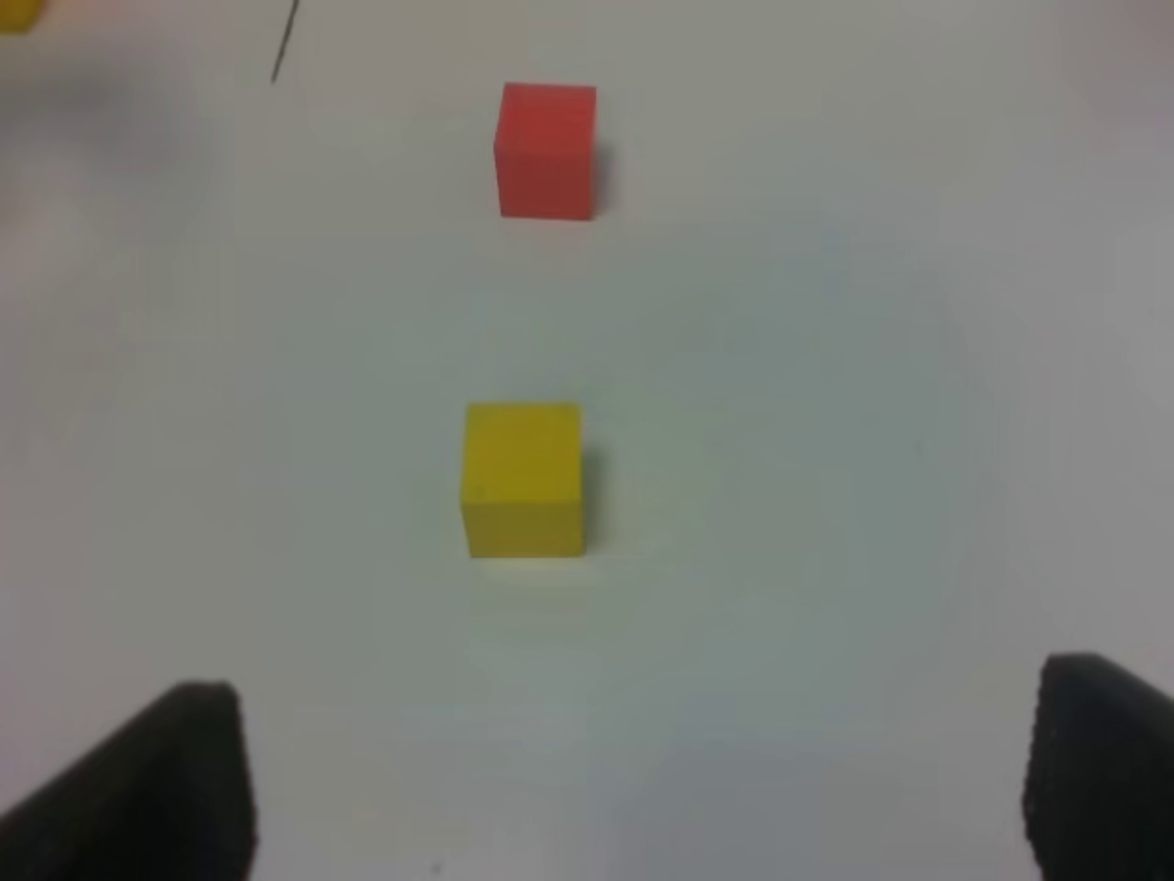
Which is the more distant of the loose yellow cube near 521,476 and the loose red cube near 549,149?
I think the loose red cube.
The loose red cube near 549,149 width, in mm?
I'd estimate 41 millimeters.
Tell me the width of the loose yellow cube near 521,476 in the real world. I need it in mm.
About 38 millimeters, judging by the image.
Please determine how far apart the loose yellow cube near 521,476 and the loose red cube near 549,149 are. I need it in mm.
I'd say 161 millimeters.
